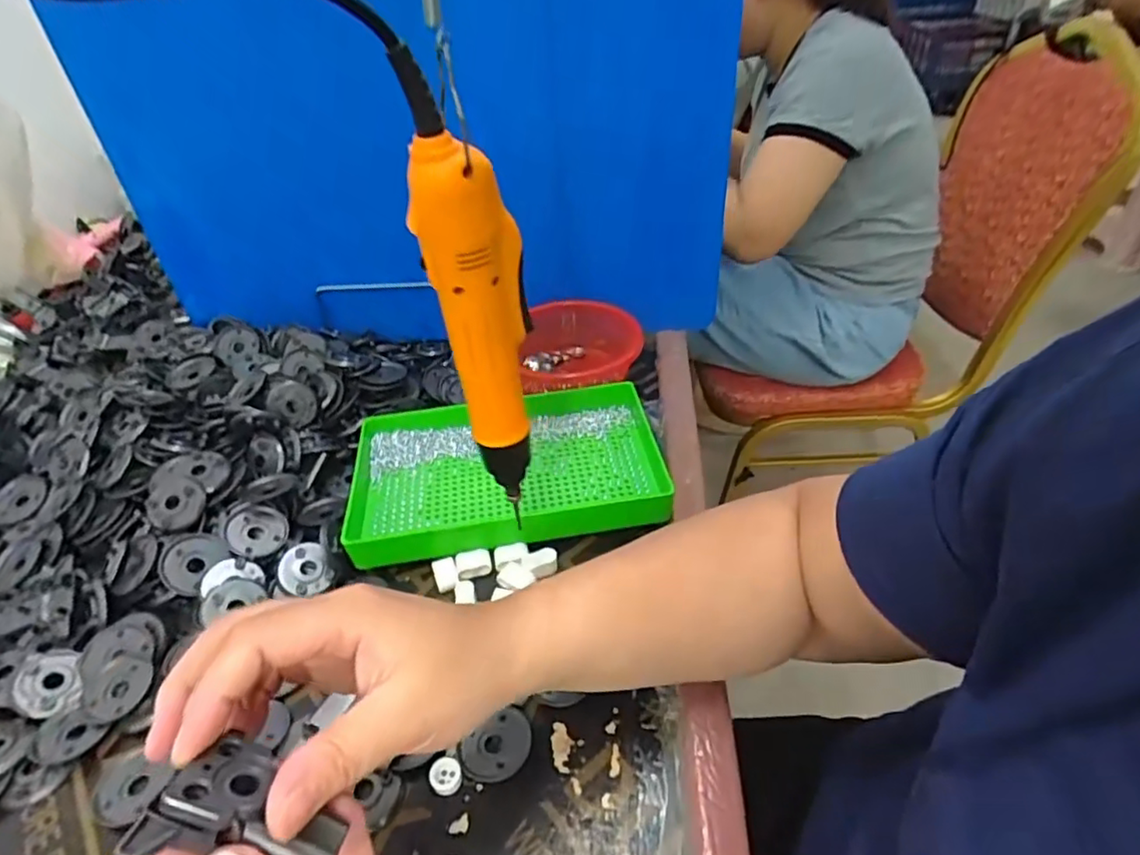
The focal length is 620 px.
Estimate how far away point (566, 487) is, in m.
0.502
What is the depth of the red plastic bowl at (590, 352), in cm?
62.4
